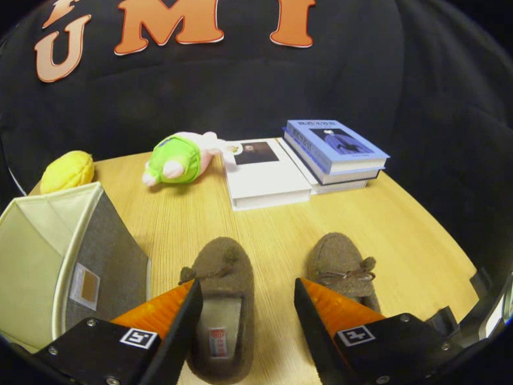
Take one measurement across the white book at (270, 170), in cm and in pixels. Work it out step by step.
True size ≈ 15.9 cm
Opposite edges: (226, 177), (297, 167)
Size in pixels = √((297 − 226)² + (177 − 167)²) = 72 px
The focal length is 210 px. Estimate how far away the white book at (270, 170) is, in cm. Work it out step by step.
Depth = focal length × true size ÷ size in pixels = 210 × 15.9 ÷ 72 = 46.4 cm
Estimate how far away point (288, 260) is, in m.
0.309
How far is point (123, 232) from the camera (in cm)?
23.1
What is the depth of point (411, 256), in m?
0.289
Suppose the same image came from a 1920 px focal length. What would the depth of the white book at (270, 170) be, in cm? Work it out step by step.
Depth = focal length × true size ÷ size in pixels = 1920 × 15.9 ÷ 72 = 424.0 cm
